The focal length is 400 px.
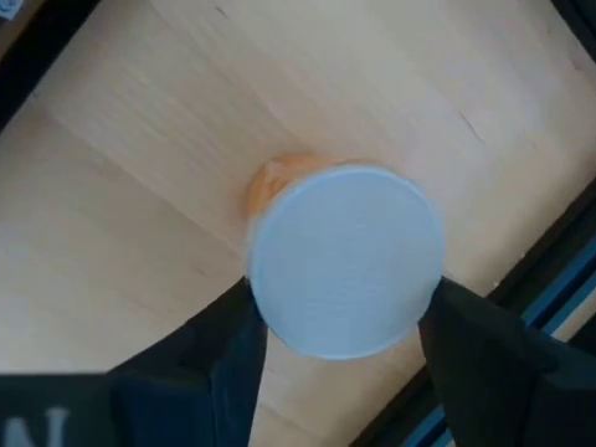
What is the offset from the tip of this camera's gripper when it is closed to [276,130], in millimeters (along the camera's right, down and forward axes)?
(-20, -51, 35)

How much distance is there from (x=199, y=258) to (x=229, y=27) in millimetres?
81

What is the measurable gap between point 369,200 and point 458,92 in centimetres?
9.4

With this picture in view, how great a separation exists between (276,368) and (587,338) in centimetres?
14.3

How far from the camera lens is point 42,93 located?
0.424ft

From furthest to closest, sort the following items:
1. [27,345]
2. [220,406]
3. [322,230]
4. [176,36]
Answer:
1. [27,345]
2. [176,36]
3. [322,230]
4. [220,406]

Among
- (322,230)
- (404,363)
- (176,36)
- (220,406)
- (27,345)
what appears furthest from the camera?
(404,363)

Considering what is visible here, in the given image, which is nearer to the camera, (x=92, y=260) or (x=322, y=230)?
(x=322, y=230)

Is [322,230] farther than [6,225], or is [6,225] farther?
[6,225]

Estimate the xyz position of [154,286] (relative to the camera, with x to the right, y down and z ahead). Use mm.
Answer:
(-54, 24, 153)

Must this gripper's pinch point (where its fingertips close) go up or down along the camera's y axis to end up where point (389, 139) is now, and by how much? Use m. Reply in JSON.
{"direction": "up", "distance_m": 0.050}

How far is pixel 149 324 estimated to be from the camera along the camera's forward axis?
0.516ft

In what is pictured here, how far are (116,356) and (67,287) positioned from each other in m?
0.033

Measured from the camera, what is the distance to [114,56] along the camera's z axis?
129 millimetres

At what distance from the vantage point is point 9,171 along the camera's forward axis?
0.134 meters

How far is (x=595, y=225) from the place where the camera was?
0.154m

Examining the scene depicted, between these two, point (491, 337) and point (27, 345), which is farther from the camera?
point (27, 345)

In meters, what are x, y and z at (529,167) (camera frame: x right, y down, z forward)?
(0.095, -0.023, 0.164)

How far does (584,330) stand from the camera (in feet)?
0.605

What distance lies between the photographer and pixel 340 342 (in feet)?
0.293

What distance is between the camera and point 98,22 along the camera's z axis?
4.97 inches

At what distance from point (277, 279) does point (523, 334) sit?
4.6 cm

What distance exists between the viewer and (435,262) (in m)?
0.088

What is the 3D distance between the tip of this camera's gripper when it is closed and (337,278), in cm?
2.5

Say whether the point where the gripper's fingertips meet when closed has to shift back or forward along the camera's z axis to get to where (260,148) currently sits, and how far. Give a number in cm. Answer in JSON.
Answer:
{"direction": "forward", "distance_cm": 3.6}

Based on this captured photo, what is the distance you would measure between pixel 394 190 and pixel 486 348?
0.034 m

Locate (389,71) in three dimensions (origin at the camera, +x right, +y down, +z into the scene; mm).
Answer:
(33, -55, 145)
